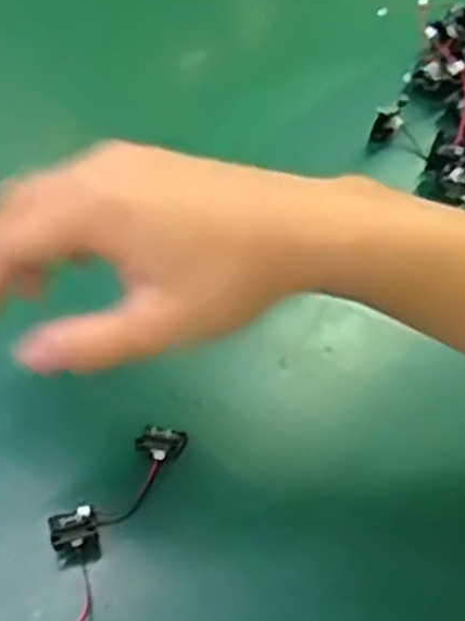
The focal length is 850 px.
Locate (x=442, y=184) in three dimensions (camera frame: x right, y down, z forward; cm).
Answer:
(11.4, -6.8, 49.5)

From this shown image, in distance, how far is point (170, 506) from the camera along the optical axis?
1.289ft

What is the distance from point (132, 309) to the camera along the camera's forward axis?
303mm

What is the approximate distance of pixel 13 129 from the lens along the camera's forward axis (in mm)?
886

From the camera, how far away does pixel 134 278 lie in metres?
0.305

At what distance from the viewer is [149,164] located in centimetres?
31.1

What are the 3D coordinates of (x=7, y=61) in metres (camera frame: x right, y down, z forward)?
(-0.227, -0.247, 0.856)

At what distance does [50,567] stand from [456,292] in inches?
7.96

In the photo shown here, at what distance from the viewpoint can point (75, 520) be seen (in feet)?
1.165

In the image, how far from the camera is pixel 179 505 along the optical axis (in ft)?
1.303

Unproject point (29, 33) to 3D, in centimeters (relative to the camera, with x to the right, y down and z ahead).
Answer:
(-20.4, -27.5, 85.9)

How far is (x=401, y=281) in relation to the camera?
31.3 cm

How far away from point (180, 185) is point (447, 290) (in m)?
0.102

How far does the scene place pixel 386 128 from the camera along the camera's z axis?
0.523 m

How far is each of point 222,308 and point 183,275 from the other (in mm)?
18
